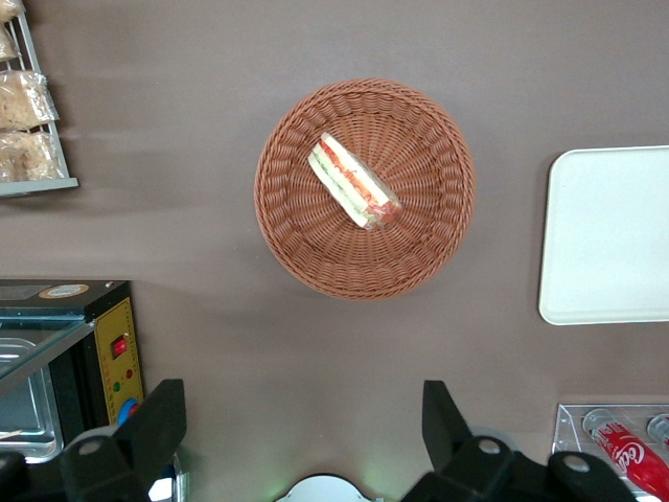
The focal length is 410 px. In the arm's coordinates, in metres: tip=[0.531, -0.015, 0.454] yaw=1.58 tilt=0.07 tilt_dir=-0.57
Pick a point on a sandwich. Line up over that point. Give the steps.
Sandwich: pixel (353, 181)
Where the gripper would land: (337, 225)
Error right in the image ≈ 0.022 m
Error up in the image ≈ 0.068 m
Image right, in the arm's axes = (cos(yaw), sin(yaw)) = (cos(1.58), sin(1.58)) = (-0.009, 1.000)
Image up, in the arm's axes = (-sin(yaw), cos(yaw)) = (-1.000, -0.009)
Move = error right × image right + error up × image up = 0.022 × (-0.009, 1.000) + 0.068 × (-1.000, -0.009) = (-0.068, 0.021) m
New position = tip + move = (0.531, -0.015) + (-0.068, 0.021) = (0.463, 0.006) m
Distance to move = √((-0.068)² + 0.021²) = 0.071 m
Lined up before the move (within 0.02 m)? 0.071 ≥ 0.02, so no
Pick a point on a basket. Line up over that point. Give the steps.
Basket: pixel (282, 209)
Where the gripper would land: (337, 225)
Error right in the image ≈ -0.079 m
Error up in the image ≈ 0.026 m
Image right, in the arm's axes = (cos(yaw), sin(yaw)) = (cos(1.58), sin(1.58)) = (-0.009, 1.000)
Image up, in the arm's axes = (-sin(yaw), cos(yaw)) = (-1.000, -0.009)
Move = error right × image right + error up × image up = -0.079 × (-0.009, 1.000) + 0.026 × (-1.000, -0.009) = (-0.025, -0.079) m
New position = tip + move = (0.531, -0.015) + (-0.025, -0.079) = (0.506, -0.094) m
Distance to move = √((-0.025)² + (-0.079)²) = 0.083 m
Lined up before the move (within 0.02 m)? 0.083 ≥ 0.02, so no
